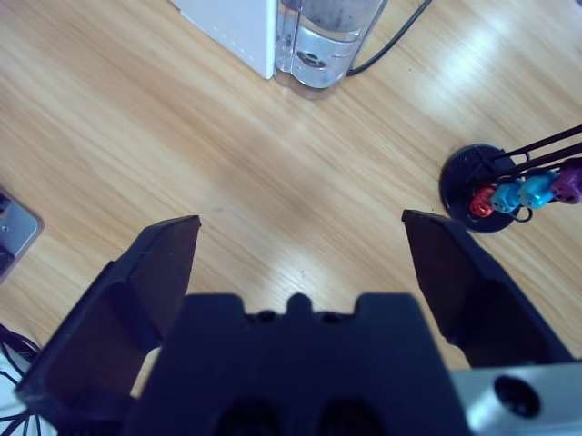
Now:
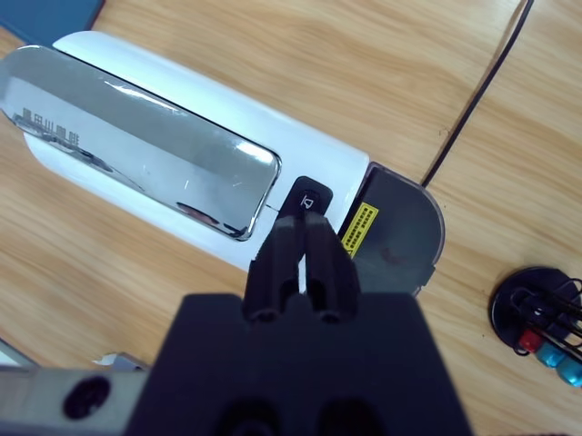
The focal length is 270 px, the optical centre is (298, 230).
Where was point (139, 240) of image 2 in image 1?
[56, 21]
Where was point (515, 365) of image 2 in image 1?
hidden
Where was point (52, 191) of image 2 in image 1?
out of view
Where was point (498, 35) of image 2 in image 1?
out of view
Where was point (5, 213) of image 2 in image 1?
out of view
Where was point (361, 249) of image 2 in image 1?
out of view
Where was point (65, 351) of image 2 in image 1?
out of view
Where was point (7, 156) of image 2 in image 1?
out of view
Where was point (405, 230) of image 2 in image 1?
out of view
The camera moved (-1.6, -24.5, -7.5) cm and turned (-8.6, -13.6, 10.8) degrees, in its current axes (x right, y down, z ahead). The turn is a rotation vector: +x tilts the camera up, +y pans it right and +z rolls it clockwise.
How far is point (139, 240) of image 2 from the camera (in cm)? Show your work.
In image 1: (56, 21)
Lens distortion: too large to triangulate
Depth by eye ≈ 38.6 cm
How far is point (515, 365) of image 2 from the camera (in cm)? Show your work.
In image 1: hidden, so can't triangulate
Depth by eye ≈ 34.8 cm
